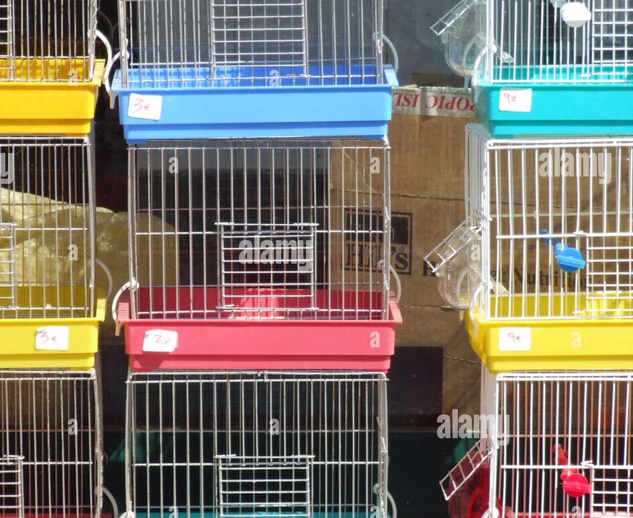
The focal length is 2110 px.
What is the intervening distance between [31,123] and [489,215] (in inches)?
40.5

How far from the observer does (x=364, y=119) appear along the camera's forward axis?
15.2 feet

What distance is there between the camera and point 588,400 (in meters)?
5.77

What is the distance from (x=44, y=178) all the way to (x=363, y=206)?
867 millimetres

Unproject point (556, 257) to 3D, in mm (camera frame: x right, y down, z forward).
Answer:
(555, -4, 4903)

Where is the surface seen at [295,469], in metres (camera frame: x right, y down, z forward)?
(-0.05, 0.53, 5.35)

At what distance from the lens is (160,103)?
4.61 m

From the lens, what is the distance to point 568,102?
15.3 ft

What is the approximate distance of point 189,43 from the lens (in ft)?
16.7

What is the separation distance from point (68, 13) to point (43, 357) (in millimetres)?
830

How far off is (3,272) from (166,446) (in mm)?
977

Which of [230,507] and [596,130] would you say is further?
[230,507]

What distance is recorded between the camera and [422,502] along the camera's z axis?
587cm

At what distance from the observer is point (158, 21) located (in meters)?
4.94

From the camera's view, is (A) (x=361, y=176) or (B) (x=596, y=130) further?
(A) (x=361, y=176)

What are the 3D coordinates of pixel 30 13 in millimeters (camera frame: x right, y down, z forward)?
(-698, -599, 5151)

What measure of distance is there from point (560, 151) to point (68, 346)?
4.62 ft

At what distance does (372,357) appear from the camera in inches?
189

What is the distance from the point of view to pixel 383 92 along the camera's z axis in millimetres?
4606

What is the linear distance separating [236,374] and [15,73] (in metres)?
1.02

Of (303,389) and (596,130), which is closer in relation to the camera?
(596,130)
